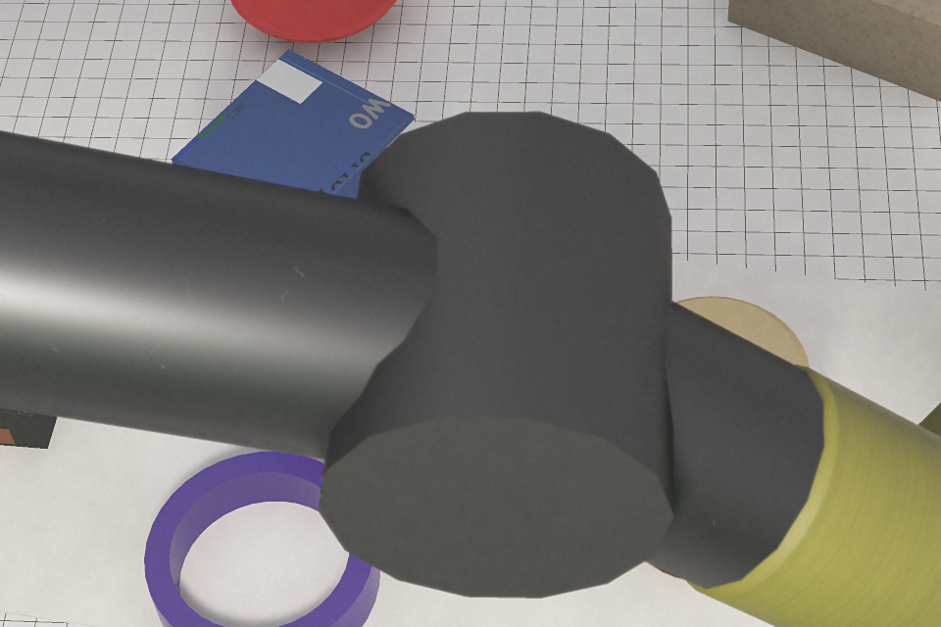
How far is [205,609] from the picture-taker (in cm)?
83.3

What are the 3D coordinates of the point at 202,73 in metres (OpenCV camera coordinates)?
(-0.140, -0.125, 1.025)

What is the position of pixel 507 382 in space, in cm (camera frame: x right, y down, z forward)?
(0.7, 1.4, 39.2)

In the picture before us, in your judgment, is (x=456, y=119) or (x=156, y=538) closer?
(x=456, y=119)

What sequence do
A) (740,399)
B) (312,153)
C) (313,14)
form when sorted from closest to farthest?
(740,399) → (312,153) → (313,14)

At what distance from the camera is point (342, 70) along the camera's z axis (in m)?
1.021

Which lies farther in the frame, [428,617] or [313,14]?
[313,14]

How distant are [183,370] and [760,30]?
2.204ft

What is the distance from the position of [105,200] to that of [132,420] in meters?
0.048

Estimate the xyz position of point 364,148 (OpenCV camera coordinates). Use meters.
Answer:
(-0.044, -0.068, 0.804)

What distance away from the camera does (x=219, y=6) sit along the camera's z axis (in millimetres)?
1055

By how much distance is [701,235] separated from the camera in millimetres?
942

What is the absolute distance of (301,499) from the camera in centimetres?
85.8

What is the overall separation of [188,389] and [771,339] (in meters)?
0.405

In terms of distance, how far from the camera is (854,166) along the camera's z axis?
0.962 m

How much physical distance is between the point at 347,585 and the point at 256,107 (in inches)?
7.98

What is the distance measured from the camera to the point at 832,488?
44.3 centimetres

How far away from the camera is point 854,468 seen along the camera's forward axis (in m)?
0.447

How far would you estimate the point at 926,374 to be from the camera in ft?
2.902

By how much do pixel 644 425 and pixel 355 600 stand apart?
0.420 m

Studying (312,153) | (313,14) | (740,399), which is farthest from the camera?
(313,14)

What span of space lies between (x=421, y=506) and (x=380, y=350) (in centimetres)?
3.6

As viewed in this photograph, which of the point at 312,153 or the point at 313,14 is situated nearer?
the point at 312,153
